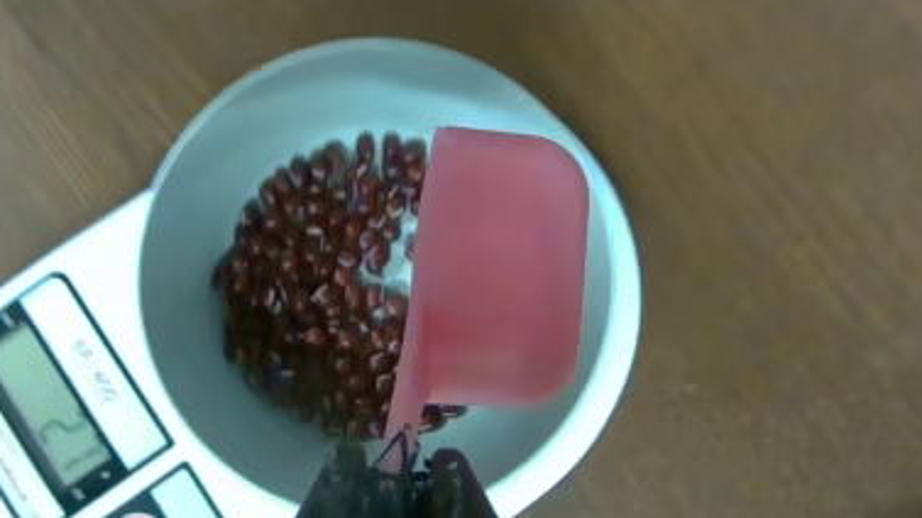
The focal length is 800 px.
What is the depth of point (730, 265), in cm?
29.2
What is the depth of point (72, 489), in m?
0.249
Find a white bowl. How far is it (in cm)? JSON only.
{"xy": [350, 86], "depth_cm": 22.4}
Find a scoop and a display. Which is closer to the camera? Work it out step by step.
Scoop: at (492, 340), depth ≈ 11.4 cm
Display: at (30, 377), depth ≈ 25.3 cm
Comparison: 11.4 < 25.3
Closer: scoop
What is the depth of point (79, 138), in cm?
28.5
